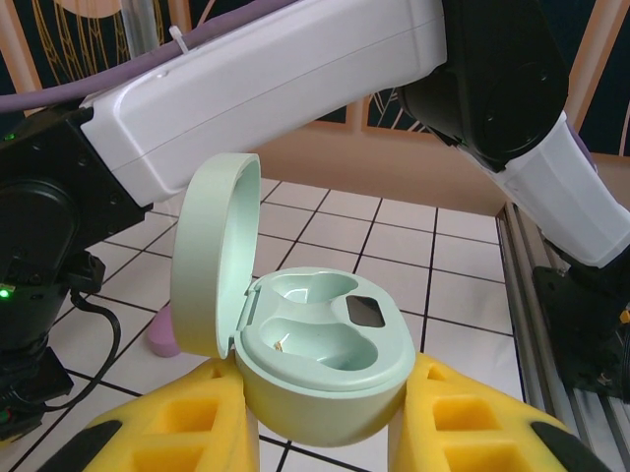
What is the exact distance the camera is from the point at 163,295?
1.578ft

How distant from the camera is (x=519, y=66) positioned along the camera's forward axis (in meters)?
0.199

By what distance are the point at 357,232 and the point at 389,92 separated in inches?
10.54

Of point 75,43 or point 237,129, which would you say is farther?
point 75,43

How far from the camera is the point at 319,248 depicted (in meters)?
0.579

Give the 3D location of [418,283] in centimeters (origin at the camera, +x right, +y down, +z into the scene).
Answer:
(14.0, 6.0, 51.6)

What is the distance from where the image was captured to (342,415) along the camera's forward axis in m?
0.071

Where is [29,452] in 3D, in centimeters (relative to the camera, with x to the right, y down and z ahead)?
(-23.3, 17.6, 31.7)

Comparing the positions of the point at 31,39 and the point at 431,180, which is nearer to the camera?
the point at 31,39

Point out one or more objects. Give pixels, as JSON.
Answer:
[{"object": "mint case", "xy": [325, 364]}]

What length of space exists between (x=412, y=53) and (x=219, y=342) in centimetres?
18.2

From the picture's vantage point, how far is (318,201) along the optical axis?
705 millimetres

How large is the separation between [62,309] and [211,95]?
1.308ft

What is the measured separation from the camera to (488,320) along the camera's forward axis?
46.0 centimetres

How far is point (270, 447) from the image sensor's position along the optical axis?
32.5 cm

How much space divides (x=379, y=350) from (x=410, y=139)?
0.691 meters

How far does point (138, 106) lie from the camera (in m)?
0.172

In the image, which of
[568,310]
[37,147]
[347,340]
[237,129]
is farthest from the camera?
[568,310]
